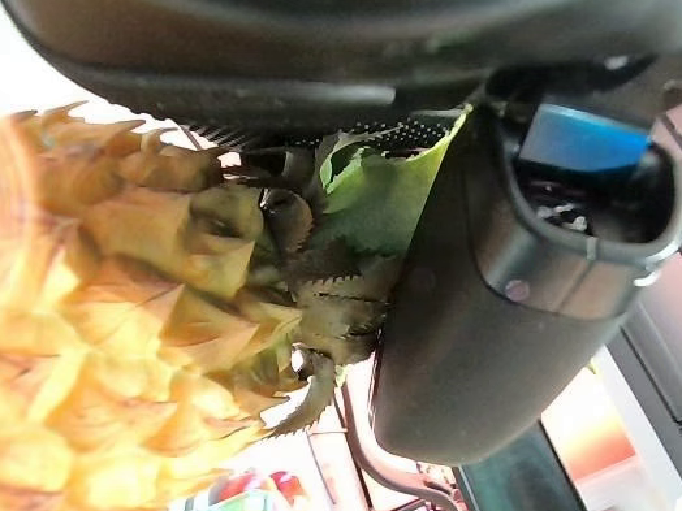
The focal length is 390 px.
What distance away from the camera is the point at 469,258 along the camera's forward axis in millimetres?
56

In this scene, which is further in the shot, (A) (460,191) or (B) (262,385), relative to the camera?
(B) (262,385)

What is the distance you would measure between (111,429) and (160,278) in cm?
2.8

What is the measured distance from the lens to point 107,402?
0.069m

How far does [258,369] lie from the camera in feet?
0.273

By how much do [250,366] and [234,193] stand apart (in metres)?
0.036

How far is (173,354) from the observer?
0.073 m

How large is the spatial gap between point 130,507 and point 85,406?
0.073 feet

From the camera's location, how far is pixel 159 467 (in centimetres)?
7.6

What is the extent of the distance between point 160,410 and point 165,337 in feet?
0.046

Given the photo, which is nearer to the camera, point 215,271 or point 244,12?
point 244,12

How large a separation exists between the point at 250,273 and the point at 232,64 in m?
0.040

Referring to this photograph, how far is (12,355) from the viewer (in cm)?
6.3

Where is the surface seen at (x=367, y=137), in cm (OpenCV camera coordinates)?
(0.5, -2.4, 7.9)

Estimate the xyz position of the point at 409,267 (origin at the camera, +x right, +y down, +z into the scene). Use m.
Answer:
(0.013, 0.002, 0.073)

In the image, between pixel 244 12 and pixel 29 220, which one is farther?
pixel 29 220

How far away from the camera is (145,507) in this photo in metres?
0.075

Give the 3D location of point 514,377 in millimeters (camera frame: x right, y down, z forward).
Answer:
(29, 21, 64)

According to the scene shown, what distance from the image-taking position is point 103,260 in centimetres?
7.1

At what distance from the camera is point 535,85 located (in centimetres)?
5.0

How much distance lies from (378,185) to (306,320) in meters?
0.034
